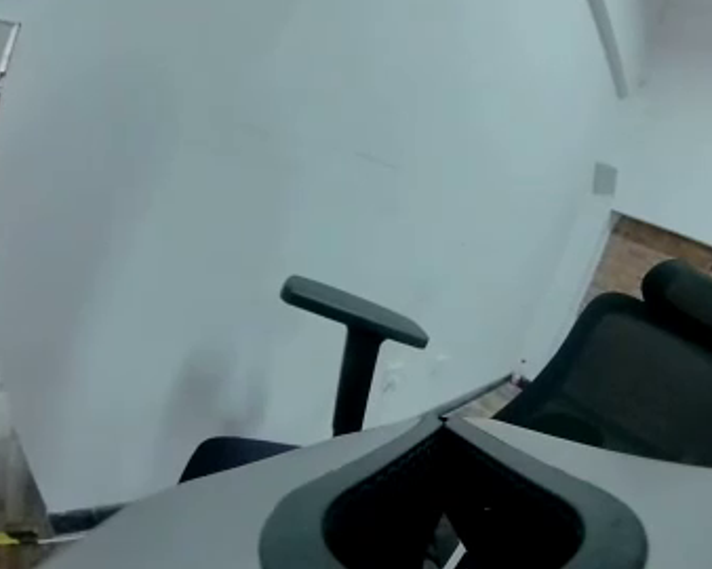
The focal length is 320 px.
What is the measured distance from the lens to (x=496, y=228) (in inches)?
40.65

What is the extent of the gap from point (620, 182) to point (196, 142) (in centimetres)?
229.9

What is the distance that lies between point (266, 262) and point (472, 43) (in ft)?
2.270

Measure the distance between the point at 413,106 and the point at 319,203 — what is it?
0.981 feet

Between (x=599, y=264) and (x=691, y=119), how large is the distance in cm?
115.2

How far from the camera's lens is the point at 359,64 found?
532 mm

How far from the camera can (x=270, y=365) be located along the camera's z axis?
2.633 feet

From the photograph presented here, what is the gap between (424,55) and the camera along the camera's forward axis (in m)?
0.576

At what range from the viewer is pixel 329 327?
846mm

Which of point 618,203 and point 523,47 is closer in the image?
point 523,47

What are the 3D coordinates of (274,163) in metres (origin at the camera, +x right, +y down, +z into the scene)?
(-0.152, -0.215, 0.565)

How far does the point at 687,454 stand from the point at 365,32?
3.137 feet

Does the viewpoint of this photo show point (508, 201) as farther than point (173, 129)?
Yes

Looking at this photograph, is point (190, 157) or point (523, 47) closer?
point (190, 157)

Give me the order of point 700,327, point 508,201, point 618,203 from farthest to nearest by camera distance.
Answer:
point 618,203 > point 508,201 > point 700,327

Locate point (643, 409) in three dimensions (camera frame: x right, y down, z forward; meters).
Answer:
(0.502, 0.246, 0.412)

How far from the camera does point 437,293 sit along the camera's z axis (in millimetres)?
1031

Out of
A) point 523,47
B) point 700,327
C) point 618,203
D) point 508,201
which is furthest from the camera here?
point 618,203

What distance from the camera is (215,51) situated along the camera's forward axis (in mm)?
420

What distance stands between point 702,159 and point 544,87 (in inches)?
56.39

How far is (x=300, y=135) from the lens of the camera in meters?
0.560

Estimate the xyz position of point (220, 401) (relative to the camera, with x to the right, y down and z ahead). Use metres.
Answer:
(-0.337, 0.283, 0.771)

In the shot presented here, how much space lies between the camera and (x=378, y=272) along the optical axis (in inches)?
33.10
